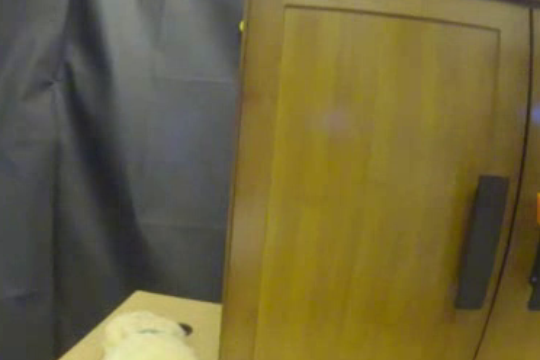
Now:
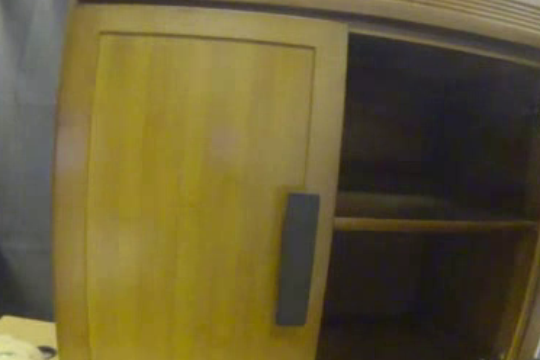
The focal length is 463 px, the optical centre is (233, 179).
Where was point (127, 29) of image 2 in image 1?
[312, 3]
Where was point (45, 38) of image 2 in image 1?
[182, 15]
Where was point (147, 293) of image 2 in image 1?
[324, 271]
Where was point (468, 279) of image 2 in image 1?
out of view
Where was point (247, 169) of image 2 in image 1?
[433, 148]
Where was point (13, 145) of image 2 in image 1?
[153, 123]
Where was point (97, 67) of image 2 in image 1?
[283, 41]
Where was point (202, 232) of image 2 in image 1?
[386, 211]
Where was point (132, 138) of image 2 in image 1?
[321, 114]
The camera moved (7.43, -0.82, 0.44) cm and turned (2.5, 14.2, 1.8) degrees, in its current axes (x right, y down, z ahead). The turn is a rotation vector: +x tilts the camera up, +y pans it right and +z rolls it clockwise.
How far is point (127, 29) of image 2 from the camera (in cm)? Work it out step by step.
In image 1: (312, 3)
Lens distortion: too large to triangulate
Estimated depth: about 45.3 cm
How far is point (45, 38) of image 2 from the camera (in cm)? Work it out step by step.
In image 1: (182, 15)
Lens distortion: too large to triangulate
Estimated depth: about 118.8 cm
